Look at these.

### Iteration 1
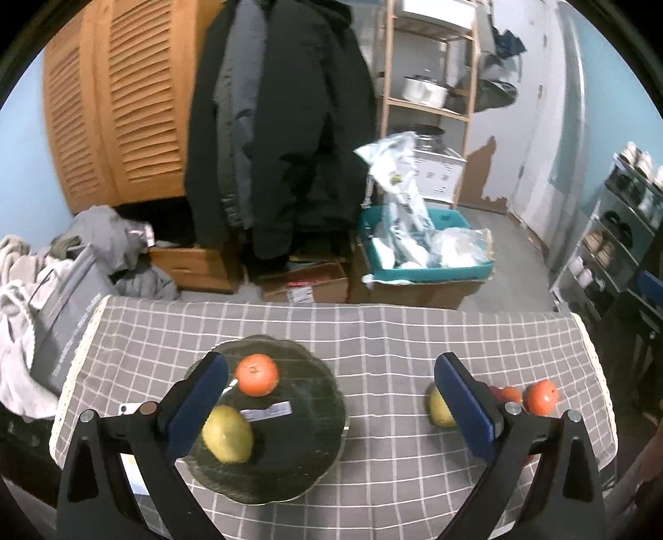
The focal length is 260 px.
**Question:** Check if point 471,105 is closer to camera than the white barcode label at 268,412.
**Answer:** no

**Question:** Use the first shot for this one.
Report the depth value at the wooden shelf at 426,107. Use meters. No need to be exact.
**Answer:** ~0.62 metres

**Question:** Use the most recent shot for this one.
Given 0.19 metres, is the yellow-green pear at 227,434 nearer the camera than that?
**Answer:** no


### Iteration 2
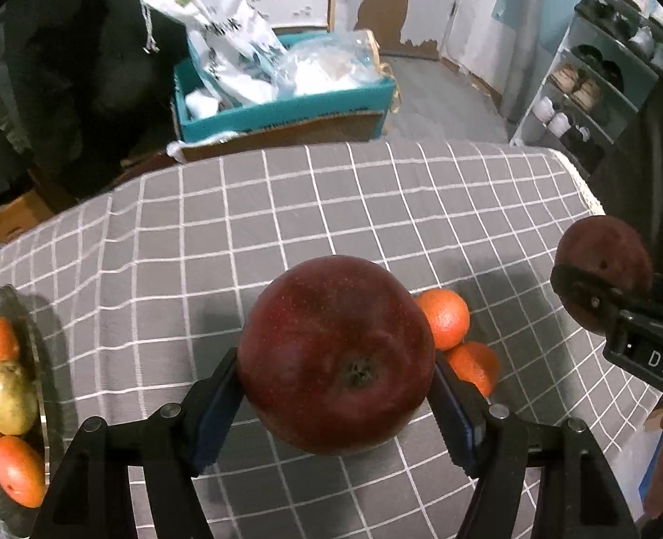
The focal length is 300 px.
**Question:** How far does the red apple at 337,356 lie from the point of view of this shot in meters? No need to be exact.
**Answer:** ~0.07 metres

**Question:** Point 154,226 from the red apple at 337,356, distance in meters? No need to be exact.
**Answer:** ~0.22 metres

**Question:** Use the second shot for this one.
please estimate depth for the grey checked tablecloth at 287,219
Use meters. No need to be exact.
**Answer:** ~0.25 metres

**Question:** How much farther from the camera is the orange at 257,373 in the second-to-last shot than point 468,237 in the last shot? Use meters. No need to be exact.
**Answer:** 0.06 metres

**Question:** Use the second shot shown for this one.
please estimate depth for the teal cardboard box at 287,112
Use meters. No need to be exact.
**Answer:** ~0.38 metres

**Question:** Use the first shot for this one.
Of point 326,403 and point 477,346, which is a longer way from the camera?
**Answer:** point 477,346

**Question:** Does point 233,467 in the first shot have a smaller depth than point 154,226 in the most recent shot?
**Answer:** no

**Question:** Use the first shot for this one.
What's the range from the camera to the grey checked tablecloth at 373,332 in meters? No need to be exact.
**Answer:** ~0.41 metres

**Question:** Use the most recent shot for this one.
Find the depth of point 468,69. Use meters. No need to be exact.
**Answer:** ~1.30 metres

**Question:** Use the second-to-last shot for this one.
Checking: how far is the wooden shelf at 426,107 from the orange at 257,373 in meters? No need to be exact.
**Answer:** ~0.83 metres

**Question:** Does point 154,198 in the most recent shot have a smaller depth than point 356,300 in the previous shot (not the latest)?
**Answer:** yes

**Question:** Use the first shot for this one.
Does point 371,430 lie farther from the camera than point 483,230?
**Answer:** no

